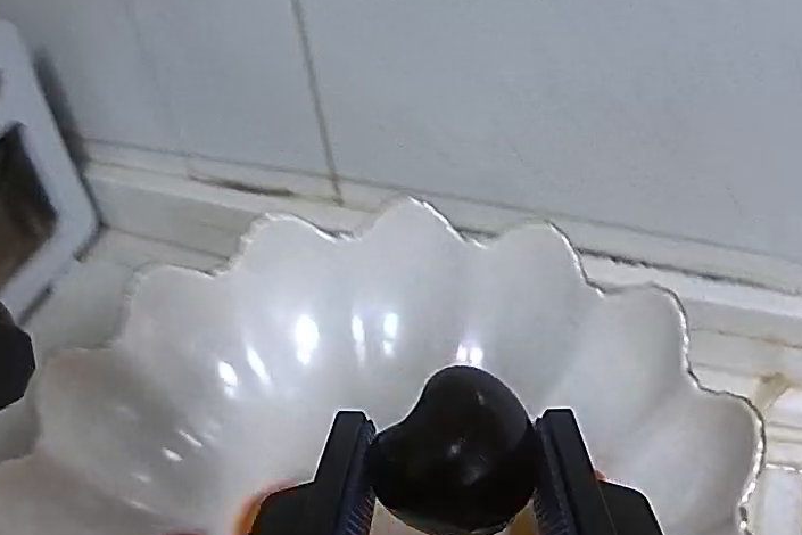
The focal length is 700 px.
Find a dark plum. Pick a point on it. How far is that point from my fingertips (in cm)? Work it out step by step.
Where the fingertips would meet: pixel (458, 433), depth ≈ 12.9 cm
Dark plum: pixel (457, 460), depth ≈ 10.6 cm
Forward = object depth − fingertip depth = 10.6 − 12.9 = -2.3 cm
Right of the fingertips ≈ 0.0 cm
Down from the fingertips ≈ -0.2 cm
Straight-line distance = √(forward² + right² + down²) = √((-2.3)² + 0.0² + (-0.2)²) = 2.3 cm
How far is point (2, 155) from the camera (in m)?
0.356
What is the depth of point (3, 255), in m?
0.368
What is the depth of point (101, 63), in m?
0.366
